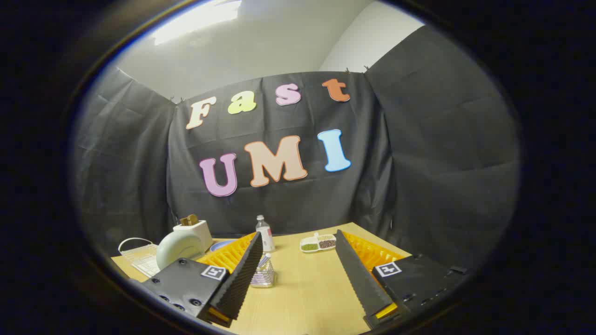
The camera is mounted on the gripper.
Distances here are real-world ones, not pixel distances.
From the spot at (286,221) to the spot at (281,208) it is 9.9 cm.
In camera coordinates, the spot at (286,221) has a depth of 91.4 cm.
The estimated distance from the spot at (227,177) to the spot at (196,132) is 52.0 cm.
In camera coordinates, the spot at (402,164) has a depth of 82.3 cm.
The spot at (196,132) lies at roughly 93.6 cm from the camera.
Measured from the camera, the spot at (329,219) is 87.6 cm away.
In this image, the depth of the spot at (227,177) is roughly 92.6 cm.
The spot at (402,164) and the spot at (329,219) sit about 61.5 cm from each other.
